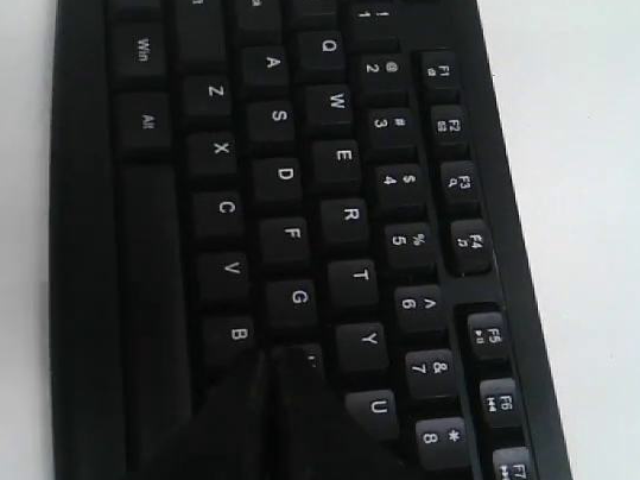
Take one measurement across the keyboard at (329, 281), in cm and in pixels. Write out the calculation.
True size: about 14.4 cm
Opposite edges: (51, 281), (530, 281)
Size in the image = 530 - 51 = 479 px
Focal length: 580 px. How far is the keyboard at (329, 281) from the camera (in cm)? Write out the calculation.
Distance from the camera = focal length * true size / size in the image = 580 * 14.4 / 479 = 17.4 cm
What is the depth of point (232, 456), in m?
0.075
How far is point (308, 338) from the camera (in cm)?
16.9
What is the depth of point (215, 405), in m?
0.092
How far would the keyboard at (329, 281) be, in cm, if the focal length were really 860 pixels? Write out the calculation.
Distance from the camera = focal length * true size / size in the image = 860 * 14.4 / 479 = 25.9 cm
